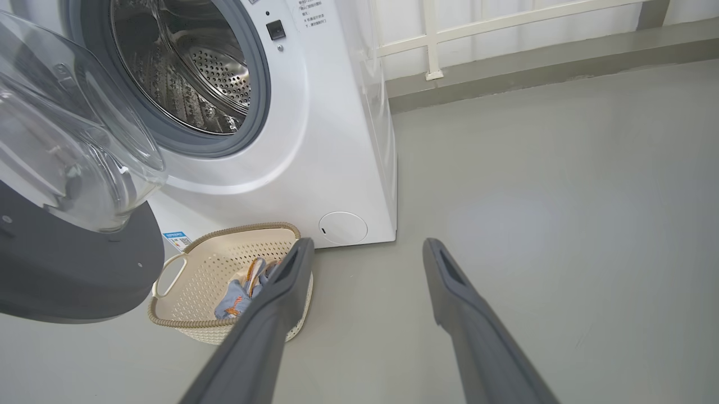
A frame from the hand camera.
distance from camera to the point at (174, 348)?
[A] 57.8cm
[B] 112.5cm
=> [A] 57.8cm
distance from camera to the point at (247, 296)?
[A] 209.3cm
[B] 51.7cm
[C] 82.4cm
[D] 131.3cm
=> [B] 51.7cm
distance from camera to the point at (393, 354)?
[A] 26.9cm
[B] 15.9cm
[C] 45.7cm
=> [C] 45.7cm
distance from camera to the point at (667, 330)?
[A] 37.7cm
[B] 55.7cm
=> [A] 37.7cm
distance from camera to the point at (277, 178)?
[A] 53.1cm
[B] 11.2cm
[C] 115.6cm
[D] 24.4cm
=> [A] 53.1cm
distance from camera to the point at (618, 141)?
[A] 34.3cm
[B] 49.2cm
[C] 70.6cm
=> [C] 70.6cm
